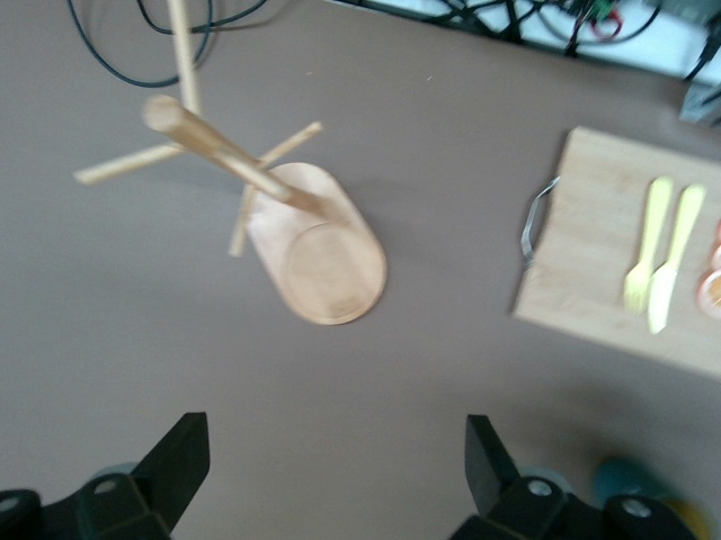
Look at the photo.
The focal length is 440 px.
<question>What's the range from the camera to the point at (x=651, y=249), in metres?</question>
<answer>0.507 metres</answer>
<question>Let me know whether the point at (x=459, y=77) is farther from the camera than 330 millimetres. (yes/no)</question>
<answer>yes</answer>
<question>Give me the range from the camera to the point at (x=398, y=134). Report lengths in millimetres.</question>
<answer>556 millimetres</answer>
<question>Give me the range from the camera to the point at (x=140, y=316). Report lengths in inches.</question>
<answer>23.0 inches</answer>
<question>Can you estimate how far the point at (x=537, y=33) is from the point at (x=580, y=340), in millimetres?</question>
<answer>390 millimetres</answer>
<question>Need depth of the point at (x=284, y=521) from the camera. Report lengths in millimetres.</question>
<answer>568 millimetres</answer>
